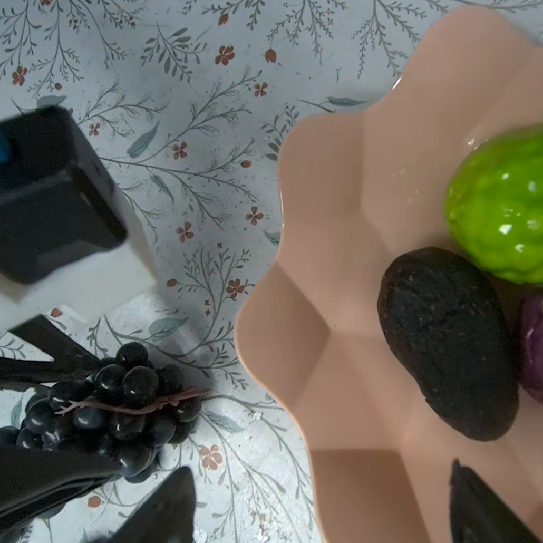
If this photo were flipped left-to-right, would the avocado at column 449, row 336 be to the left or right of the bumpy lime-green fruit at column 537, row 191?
Right.
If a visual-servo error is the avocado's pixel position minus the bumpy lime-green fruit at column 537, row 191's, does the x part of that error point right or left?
Left.
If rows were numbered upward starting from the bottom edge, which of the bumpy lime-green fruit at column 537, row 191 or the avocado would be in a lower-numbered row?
The avocado.
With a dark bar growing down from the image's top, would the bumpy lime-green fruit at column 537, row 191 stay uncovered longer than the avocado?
No.
